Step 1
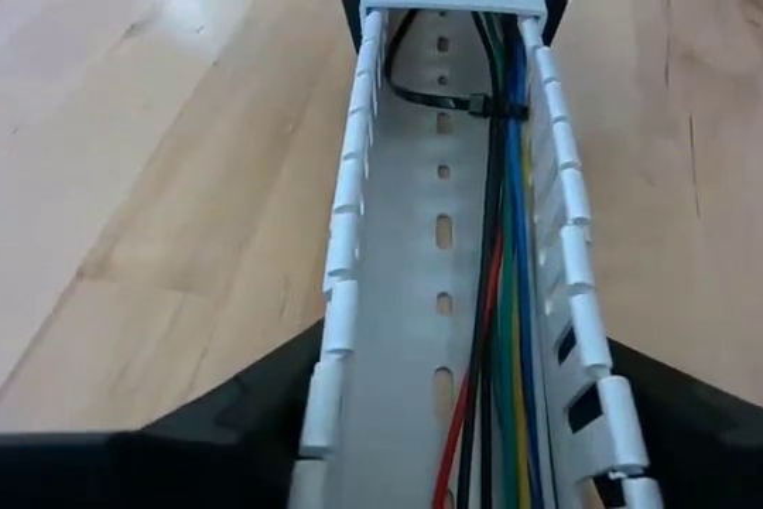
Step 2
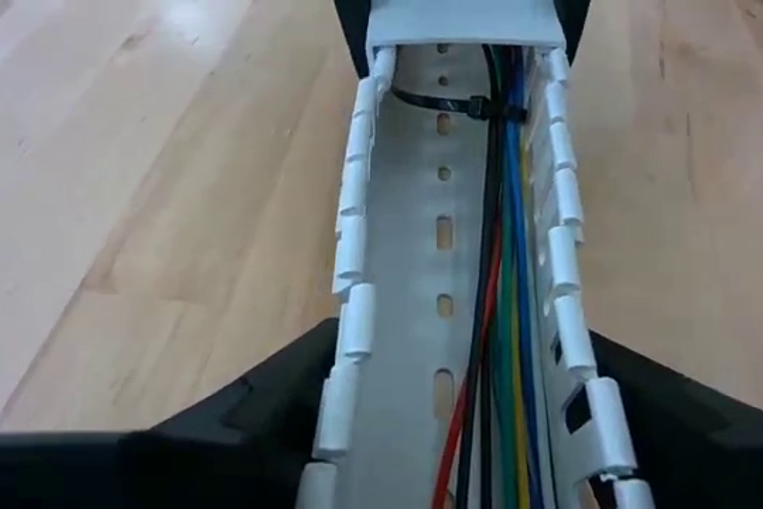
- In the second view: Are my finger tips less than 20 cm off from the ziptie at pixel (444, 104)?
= Yes.
